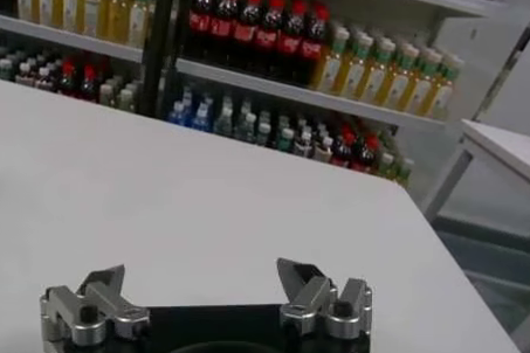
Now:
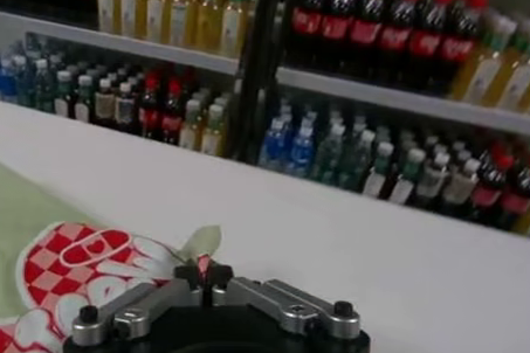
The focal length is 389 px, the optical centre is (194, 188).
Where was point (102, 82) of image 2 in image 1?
[22, 66]
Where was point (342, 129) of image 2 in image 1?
[230, 111]
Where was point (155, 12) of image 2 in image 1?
[70, 5]
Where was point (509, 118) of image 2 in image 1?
[351, 105]
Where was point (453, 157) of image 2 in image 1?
[315, 135]
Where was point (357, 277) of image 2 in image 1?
[185, 169]
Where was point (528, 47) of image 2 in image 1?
[358, 50]
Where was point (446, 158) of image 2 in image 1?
[309, 135]
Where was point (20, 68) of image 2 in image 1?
out of view
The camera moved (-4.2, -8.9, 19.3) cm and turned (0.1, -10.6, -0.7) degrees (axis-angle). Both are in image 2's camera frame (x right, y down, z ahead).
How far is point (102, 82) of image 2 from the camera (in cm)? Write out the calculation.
In image 1: (22, 66)
Lens distortion: small
Corrected for the turn = (22, 66) rotated by (-0.1, 10.6, 0.7) degrees = (104, 73)
Shift in y = 73 − 82 = -9 px, too small to triangulate
Depth by eye ≈ 120.4 cm
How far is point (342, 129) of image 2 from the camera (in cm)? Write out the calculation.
In image 1: (230, 111)
Lens distortion: small
Corrected for the turn = (230, 111) rotated by (-0.1, 10.6, 0.7) degrees = (306, 110)
Shift in x = 306 − 342 = -36 px
Pixels from centre = 306 − 194 = 112 px
Depth = (focal length × move right − pixels from centre × move ahead) ÷ shift = (389 × (-4.2) − 112 × 19.3) ÷ (-36) = (-1633.8 − 2161.6) ÷ (-36) = -3795.4 ÷ (-36) = 105.4 cm
